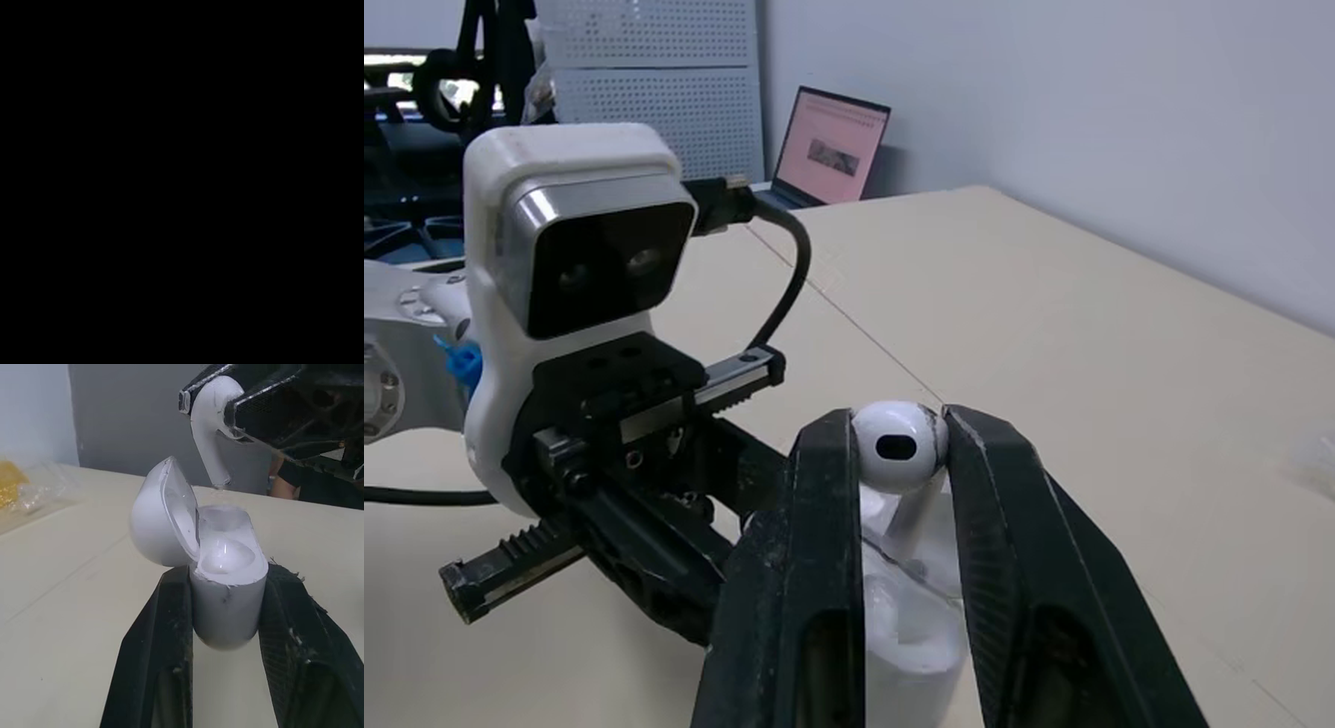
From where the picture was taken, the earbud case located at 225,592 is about 0.071 m away.
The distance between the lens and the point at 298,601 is 0.067 m.
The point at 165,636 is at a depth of 0.063 m.
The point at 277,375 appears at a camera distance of 0.068 m.
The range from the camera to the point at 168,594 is 0.073 m.
